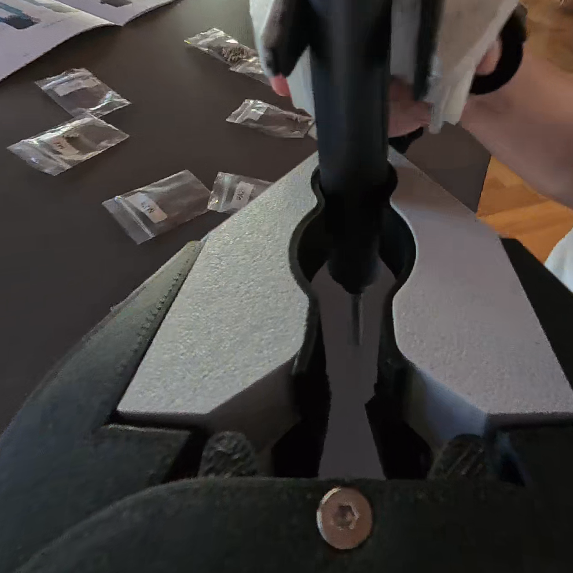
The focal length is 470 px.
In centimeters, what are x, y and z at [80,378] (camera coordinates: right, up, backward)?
(-2.9, -1.2, -7.9)

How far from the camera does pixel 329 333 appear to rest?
0.272 m

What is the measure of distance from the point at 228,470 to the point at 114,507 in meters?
0.013

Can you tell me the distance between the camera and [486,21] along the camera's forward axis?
0.268 ft

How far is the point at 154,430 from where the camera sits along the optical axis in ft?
0.235

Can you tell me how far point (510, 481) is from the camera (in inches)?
2.49

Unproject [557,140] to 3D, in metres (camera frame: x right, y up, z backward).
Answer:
(0.163, 0.087, -0.245)

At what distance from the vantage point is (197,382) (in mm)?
76

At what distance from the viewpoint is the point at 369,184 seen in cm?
10.4

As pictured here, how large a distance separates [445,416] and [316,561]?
2.6 centimetres

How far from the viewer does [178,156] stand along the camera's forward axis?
34.4 cm

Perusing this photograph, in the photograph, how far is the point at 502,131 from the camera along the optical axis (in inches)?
9.79

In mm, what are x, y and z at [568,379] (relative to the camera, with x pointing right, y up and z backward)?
(42, -13, -66)

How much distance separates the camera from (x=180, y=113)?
374 millimetres
